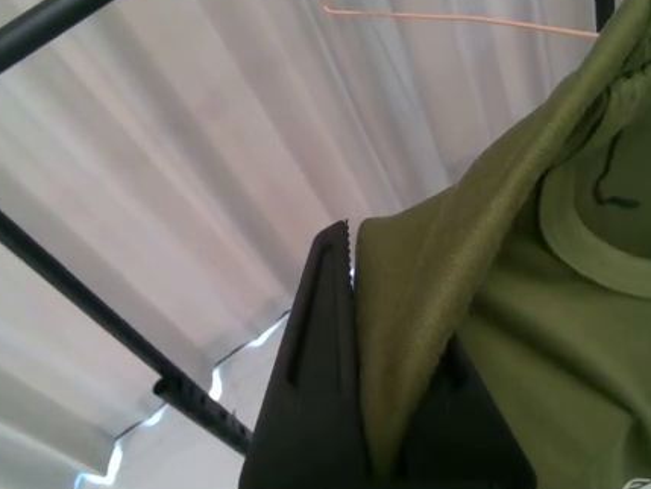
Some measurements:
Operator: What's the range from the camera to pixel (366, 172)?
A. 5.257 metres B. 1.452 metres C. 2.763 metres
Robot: B. 1.452 metres
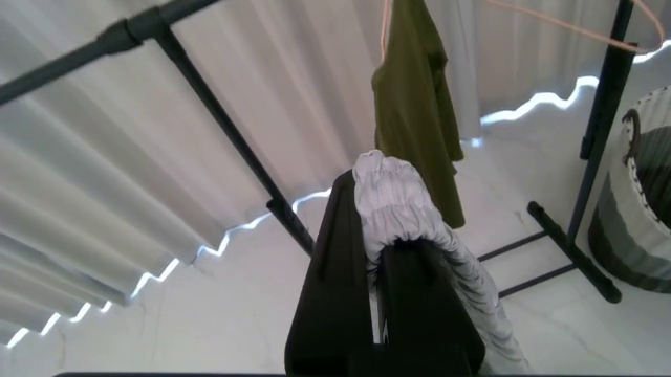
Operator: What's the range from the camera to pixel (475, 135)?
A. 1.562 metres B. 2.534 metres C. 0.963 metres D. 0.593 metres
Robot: A. 1.562 metres
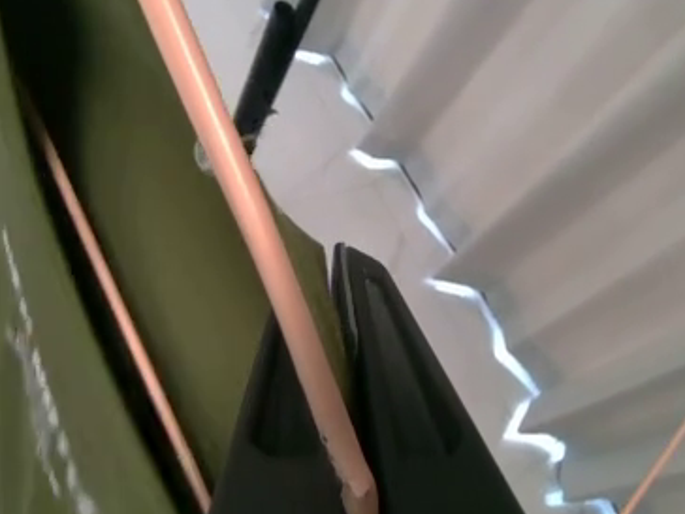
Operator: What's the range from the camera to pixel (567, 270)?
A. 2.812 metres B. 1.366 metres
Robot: B. 1.366 metres
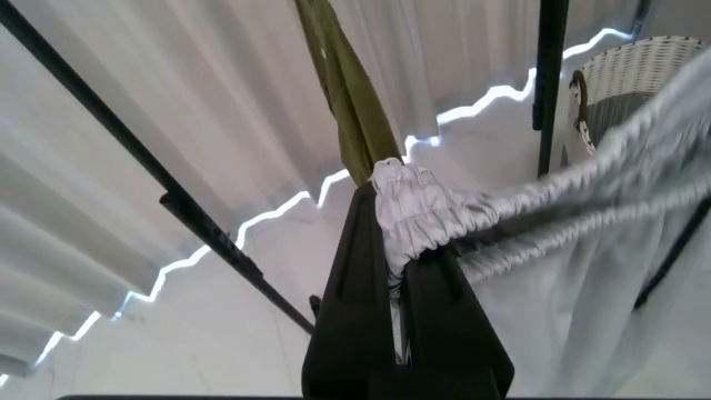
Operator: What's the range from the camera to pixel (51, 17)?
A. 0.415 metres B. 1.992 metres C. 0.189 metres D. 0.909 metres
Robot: D. 0.909 metres
